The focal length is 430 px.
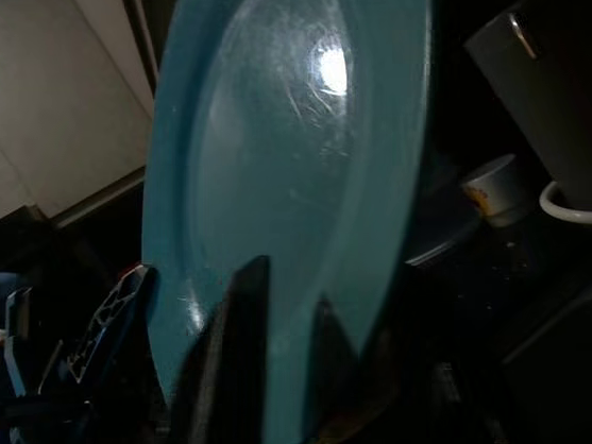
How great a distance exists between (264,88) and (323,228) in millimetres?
80

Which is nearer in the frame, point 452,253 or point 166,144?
point 166,144

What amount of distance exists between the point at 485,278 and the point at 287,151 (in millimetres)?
378

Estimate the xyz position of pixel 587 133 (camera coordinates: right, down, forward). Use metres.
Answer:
(0.249, -0.076, 0.368)

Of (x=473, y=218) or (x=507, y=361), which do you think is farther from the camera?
(x=473, y=218)

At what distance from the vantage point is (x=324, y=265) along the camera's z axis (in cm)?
11.7

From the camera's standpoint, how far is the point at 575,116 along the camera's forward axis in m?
0.369

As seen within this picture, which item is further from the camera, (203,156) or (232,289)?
(203,156)

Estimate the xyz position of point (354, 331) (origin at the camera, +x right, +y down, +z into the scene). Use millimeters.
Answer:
(11, 21, 81)

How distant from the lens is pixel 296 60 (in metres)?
0.147

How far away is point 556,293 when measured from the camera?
1.316 feet

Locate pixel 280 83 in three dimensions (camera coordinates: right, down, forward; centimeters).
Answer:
(-0.6, -5.2, 16.1)

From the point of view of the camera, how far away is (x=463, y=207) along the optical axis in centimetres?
61.7

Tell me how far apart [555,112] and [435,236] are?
0.892ft

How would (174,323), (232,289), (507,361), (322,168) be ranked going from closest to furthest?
1. (232,289)
2. (322,168)
3. (174,323)
4. (507,361)

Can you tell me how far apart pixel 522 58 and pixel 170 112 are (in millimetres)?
314

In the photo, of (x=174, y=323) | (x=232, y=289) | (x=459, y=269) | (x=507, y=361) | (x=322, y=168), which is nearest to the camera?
(x=232, y=289)

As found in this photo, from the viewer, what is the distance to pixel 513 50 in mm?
375

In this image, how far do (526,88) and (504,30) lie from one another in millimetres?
55

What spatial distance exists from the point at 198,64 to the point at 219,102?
30 millimetres

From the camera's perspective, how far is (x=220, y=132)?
0.649 feet

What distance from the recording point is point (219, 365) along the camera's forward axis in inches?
2.88

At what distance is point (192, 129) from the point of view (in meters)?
0.222
